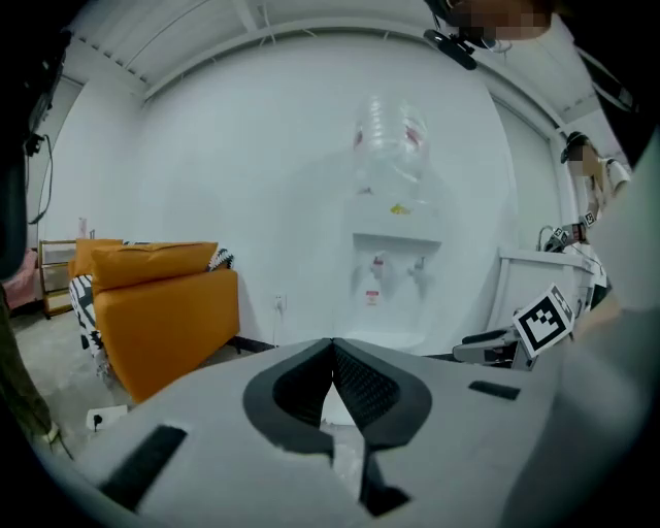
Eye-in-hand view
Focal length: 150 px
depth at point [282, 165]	76.0 cm.
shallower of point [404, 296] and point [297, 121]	Point [404, 296].
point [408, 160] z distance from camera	41.2 cm.
